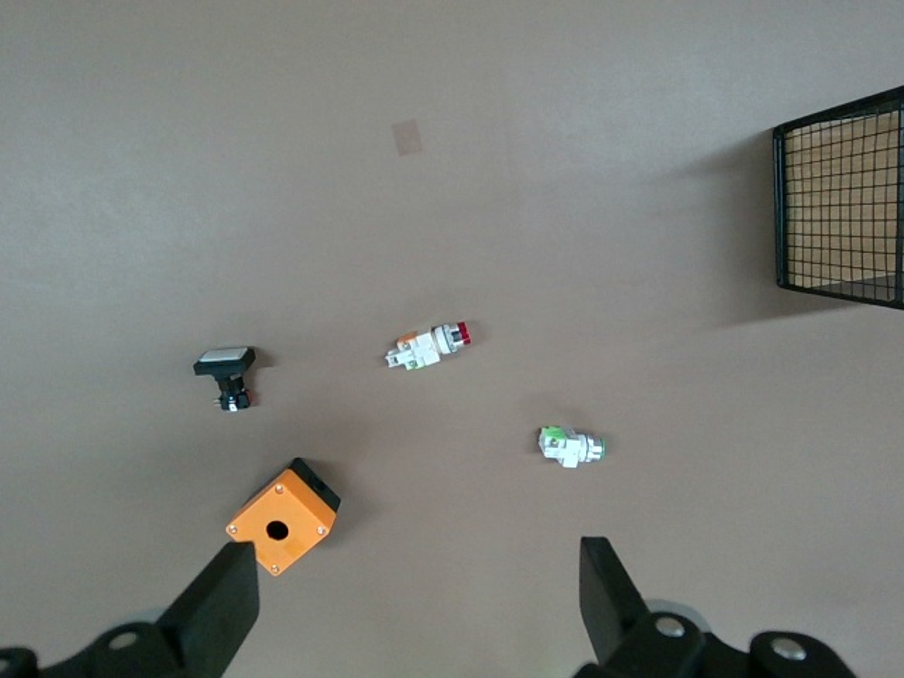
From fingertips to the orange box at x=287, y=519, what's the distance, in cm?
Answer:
41.5
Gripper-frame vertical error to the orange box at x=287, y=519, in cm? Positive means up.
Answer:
-14.0
